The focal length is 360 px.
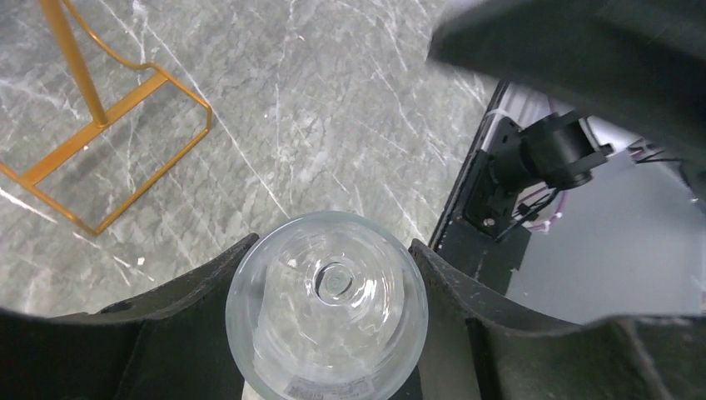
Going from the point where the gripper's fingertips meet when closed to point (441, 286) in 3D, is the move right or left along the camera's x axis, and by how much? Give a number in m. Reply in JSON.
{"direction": "right", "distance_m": 0.030}

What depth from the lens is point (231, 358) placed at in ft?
0.35

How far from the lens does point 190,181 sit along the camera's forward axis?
14.48 inches

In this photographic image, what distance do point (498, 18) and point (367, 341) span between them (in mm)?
95

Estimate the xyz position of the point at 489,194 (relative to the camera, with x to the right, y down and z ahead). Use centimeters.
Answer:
(19.2, -1.1, 50.1)

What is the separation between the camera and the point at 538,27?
80 mm

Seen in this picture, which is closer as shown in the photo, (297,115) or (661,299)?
(297,115)

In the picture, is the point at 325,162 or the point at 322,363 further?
the point at 325,162

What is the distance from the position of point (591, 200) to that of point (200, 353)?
2.226 feet

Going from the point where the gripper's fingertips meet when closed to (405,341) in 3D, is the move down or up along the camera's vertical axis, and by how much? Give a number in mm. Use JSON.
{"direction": "down", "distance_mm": 26}

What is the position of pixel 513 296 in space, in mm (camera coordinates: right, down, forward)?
(215, 125, 477)

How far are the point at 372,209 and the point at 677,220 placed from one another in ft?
2.12

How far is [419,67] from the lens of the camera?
0.54 m

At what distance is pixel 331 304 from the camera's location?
4.55 inches

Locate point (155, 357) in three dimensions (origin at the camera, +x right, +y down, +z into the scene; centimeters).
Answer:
(-3.6, 2.9, 6.6)

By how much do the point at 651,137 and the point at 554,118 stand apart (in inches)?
14.28

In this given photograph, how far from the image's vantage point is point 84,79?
251mm

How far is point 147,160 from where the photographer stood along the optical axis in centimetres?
35.8

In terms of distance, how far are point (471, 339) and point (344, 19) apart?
1.711ft

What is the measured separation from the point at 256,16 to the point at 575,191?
0.56 meters

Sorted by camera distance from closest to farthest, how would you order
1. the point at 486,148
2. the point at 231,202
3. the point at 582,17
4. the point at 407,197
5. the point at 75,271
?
the point at 582,17, the point at 75,271, the point at 231,202, the point at 407,197, the point at 486,148

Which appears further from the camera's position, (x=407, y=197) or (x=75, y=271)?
(x=407, y=197)

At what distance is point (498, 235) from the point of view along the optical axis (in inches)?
19.23

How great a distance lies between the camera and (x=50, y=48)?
353 mm

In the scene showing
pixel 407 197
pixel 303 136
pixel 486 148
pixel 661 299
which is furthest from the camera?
pixel 661 299

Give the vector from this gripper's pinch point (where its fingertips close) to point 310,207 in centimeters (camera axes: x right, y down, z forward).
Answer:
(-4.0, -1.1, 25.9)

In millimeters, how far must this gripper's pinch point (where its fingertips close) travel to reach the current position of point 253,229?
249
